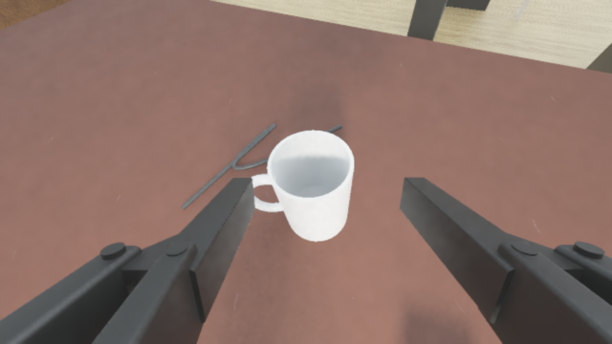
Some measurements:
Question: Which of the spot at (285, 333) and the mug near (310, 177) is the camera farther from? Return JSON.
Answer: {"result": "mug near (310, 177)"}

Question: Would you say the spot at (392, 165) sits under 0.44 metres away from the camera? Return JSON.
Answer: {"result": true}

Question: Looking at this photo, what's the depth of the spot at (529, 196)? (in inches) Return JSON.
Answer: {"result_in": 11}

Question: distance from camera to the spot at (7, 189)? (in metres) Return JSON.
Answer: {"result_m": 0.36}

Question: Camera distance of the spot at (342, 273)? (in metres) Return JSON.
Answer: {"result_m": 0.25}

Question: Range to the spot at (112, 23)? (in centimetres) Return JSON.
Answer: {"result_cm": 72}

